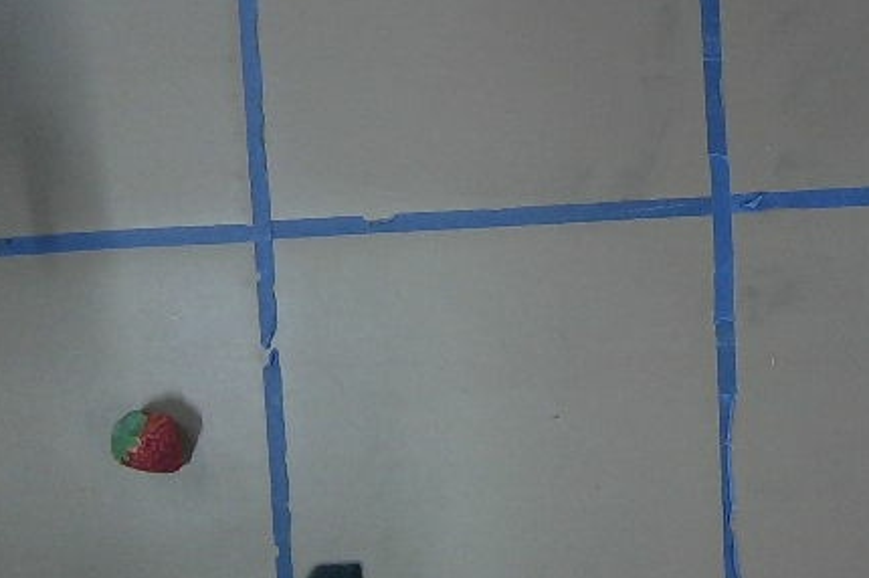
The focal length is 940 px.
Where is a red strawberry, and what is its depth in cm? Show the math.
Position in the image: (150, 443)
Edges: (149, 413), (149, 471)
Size in the image = 471 − 413 = 58 px
Real size ≈ 2.9 cm
Distance = focal length × real size ÷ size in the image = 940 × 2.9 ÷ 58 = 47.0 cm
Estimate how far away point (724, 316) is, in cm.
49.4
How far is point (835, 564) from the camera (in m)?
0.501
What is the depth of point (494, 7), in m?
0.487
